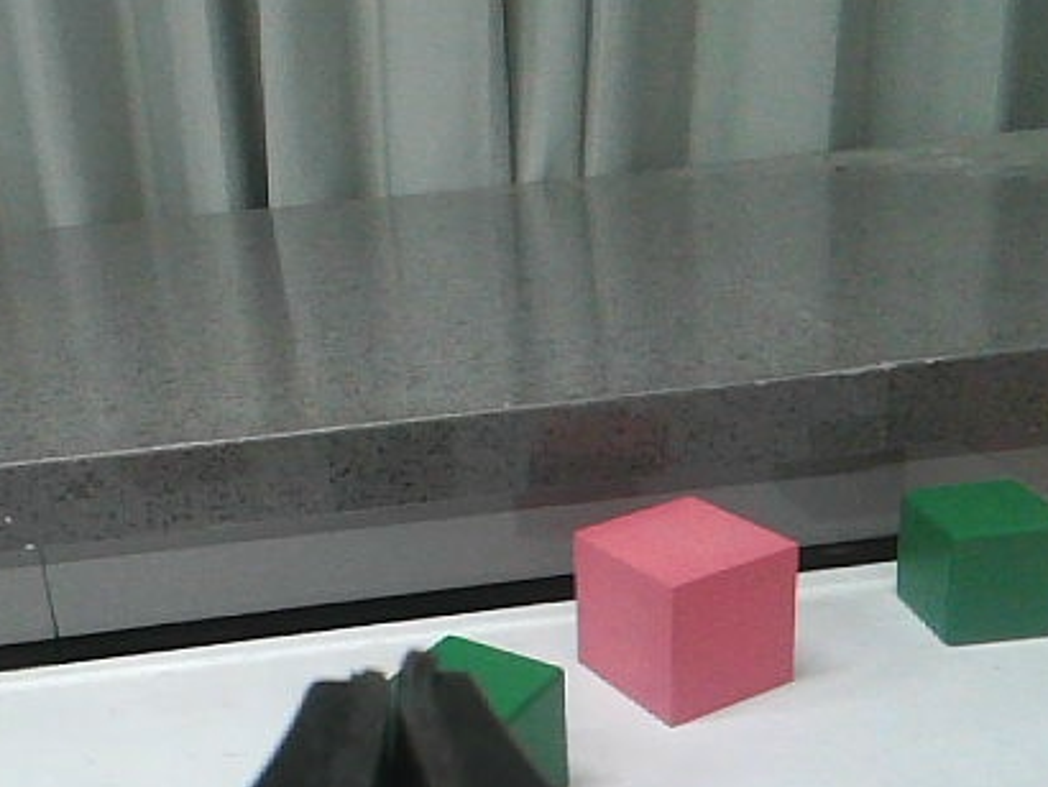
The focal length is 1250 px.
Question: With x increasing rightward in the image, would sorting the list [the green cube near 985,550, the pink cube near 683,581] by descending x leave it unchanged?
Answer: yes

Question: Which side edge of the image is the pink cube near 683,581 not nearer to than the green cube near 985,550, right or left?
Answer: right

